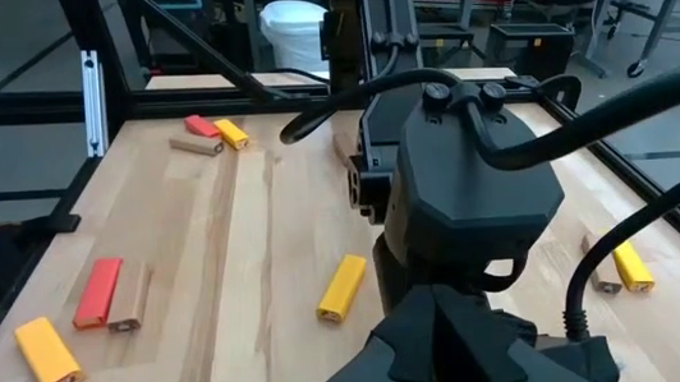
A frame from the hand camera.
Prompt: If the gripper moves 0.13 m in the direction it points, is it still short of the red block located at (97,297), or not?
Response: yep

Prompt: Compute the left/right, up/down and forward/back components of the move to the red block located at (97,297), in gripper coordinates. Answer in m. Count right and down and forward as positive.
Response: (-0.277, +0.131, +0.226)

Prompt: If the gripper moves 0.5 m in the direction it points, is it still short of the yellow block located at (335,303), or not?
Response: nope

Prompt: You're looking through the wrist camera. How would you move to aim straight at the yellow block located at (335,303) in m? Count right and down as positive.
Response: (-0.064, +0.141)

